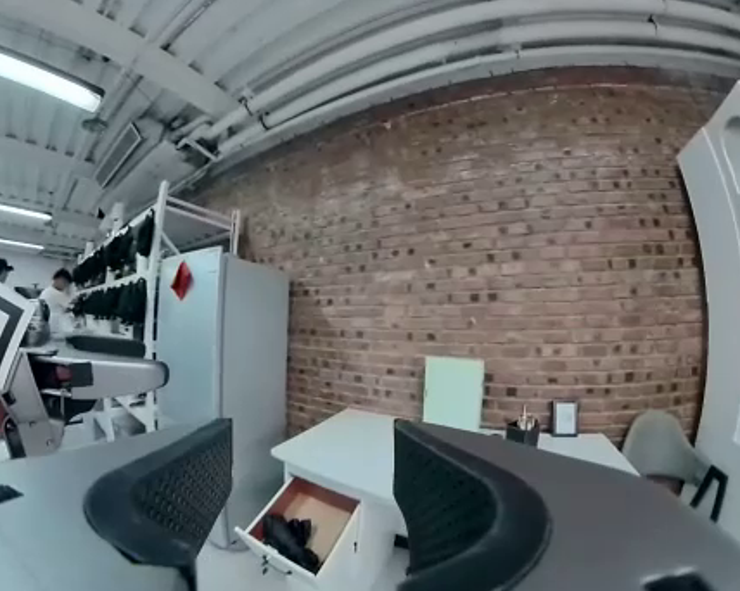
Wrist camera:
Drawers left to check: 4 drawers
[request] Find the distance between the point at (x=317, y=505) and the point at (x=159, y=344).
[reply] About 1.10 metres.
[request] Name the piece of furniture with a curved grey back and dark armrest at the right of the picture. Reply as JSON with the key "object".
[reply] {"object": "chair"}
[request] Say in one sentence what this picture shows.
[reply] It shows a wide-angle view past a robot's gripper of an indoor workspace with furniture against a brick wall.
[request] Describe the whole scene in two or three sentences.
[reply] A robot's gripper is in the foreground, facing a white desk with an open drawer that holds something black. Behind the desk is a brick wall, with a tall pale cabinet to the left and a grey chair to the right. Further back on the left, people are near shelving under a white ceiling with pipes and strip lights.
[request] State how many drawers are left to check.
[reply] There are 4 drawers left to check.
[request] From the camera's point of view, which is nearer: the point at (x=398, y=405) or the point at (x=317, y=505)?
[reply] The point at (x=317, y=505) is in front.
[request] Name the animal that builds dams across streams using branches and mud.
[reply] The beaver
[request] So is the point at (x=159, y=344) further from the camera than 2 metres, would you say?
[reply] No
[request] The point at (x=419, y=410) is how far from the camera?
[reply] Approximately 1.24 metres.
